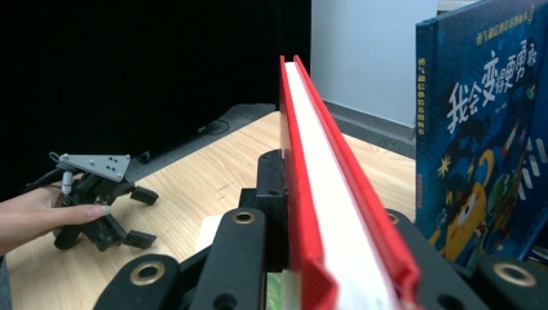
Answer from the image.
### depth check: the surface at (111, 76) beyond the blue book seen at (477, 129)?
Yes.

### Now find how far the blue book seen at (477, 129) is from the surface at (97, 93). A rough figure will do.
Approximately 140 centimeters.

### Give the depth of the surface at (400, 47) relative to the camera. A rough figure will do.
Approximately 142 centimeters.

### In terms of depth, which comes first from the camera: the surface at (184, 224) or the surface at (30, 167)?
The surface at (184, 224).

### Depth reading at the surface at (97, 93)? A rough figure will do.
Approximately 123 centimeters.

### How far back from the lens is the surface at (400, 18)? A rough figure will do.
Approximately 136 centimeters.

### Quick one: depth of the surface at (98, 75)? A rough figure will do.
Approximately 120 centimeters.

